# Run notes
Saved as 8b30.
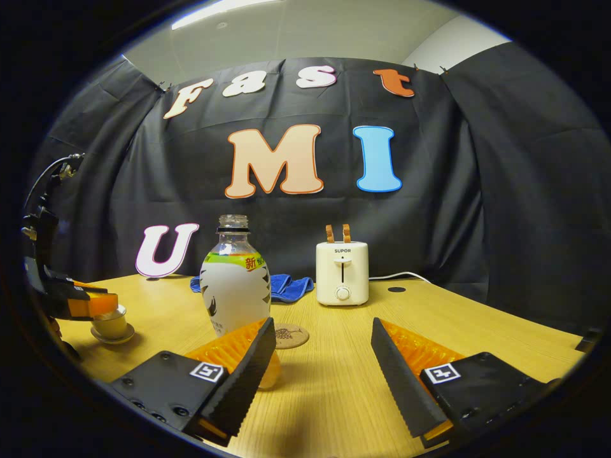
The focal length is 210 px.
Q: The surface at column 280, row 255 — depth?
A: 0.756 m.
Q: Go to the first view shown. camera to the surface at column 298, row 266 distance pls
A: 0.743 m.
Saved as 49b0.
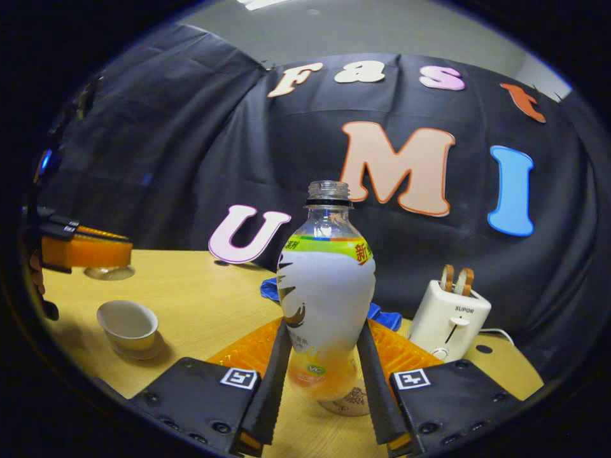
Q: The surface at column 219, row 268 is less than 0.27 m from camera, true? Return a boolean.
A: False
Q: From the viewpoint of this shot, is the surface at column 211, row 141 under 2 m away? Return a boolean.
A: True
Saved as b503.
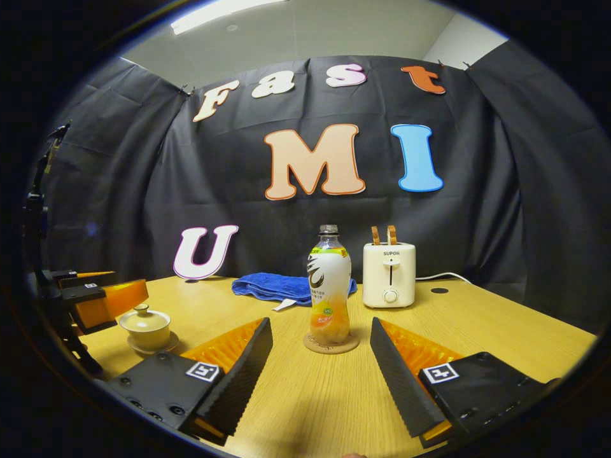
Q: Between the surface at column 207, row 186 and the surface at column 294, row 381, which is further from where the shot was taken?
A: The surface at column 207, row 186.
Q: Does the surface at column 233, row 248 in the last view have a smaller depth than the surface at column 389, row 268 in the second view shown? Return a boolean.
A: False
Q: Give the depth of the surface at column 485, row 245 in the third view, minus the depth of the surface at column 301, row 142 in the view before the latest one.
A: -0.239 m.
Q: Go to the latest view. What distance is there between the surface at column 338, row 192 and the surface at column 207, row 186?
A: 0.669 m.
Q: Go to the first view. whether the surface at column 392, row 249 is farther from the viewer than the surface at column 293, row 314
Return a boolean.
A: True
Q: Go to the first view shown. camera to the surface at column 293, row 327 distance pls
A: 0.336 m.
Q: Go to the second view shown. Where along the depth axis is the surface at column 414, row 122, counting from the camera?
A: 0.526 m.
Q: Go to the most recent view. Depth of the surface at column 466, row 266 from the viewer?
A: 0.583 m.
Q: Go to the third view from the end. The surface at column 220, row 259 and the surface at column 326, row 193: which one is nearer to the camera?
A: The surface at column 220, row 259.
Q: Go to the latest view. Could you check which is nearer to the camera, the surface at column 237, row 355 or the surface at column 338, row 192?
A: The surface at column 237, row 355.
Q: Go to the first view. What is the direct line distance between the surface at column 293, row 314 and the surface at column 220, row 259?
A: 0.326 m.
